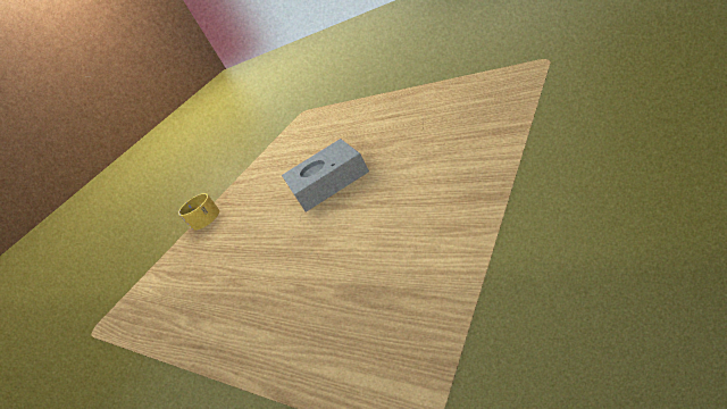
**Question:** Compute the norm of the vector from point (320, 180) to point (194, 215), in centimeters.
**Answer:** 15.7

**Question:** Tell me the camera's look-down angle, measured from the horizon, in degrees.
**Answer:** 32

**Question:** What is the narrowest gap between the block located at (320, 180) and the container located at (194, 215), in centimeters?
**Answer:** 9.4

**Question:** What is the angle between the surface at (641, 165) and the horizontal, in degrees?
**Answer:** 0

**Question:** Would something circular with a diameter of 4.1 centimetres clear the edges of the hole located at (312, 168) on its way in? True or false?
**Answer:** false

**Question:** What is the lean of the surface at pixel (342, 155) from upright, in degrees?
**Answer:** 90

